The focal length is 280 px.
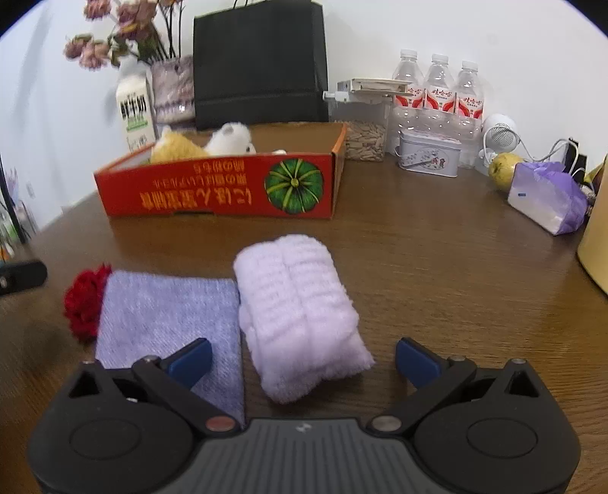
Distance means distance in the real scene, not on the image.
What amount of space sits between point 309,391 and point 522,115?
2.149 ft

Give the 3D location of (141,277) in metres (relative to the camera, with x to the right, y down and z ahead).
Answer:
(-0.113, 0.002, 0.173)

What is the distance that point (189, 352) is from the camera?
0.349 feet

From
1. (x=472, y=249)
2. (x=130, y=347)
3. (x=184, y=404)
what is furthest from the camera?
(x=472, y=249)

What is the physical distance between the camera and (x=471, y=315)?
178 millimetres

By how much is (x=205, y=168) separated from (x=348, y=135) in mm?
285

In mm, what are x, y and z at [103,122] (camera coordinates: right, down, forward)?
(-651, -492, 639)

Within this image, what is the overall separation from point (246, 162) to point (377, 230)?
0.147m

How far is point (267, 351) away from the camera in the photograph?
0.411ft

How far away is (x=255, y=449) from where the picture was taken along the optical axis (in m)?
0.047

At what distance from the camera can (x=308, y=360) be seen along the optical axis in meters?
0.123

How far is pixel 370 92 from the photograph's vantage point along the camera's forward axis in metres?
0.367

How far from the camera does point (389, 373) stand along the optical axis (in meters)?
0.148

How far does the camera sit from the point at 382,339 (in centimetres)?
16.8

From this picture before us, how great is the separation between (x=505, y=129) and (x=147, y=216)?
2.018 ft

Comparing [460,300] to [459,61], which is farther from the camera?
[459,61]

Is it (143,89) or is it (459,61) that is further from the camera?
(143,89)

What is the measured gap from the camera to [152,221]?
0.310 metres

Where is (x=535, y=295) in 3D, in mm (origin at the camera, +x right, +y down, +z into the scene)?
(203, 18, 187)

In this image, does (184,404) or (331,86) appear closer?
(184,404)

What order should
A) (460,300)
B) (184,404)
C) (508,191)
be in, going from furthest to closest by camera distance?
(508,191) → (460,300) → (184,404)

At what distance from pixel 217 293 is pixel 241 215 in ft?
0.446

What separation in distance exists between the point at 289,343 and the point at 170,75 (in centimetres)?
59.0
